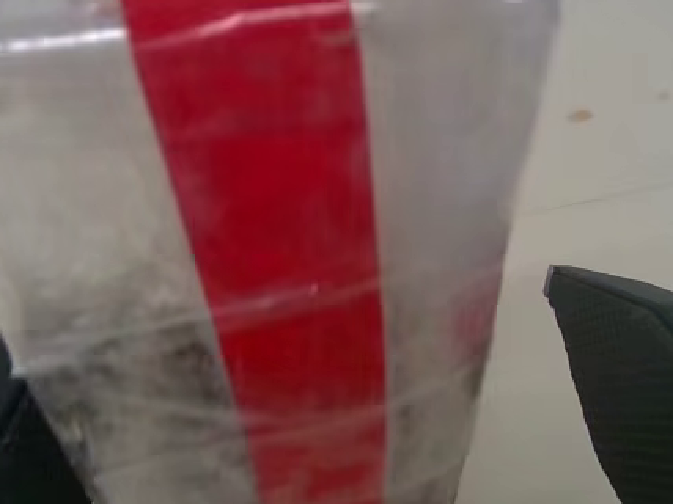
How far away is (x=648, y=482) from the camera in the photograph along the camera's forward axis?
0.251ft

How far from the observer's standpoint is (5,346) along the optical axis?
0.070 meters

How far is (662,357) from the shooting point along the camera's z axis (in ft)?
0.242

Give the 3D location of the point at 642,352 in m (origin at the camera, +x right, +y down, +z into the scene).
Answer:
(0.037, 0.012, 0.077)

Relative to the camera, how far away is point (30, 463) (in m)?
0.065

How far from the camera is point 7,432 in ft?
0.201

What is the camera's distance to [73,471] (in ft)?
0.237

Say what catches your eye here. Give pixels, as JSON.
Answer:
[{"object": "bottle", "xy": [249, 245]}]

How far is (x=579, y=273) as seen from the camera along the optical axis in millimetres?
95

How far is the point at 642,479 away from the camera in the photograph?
0.078 metres
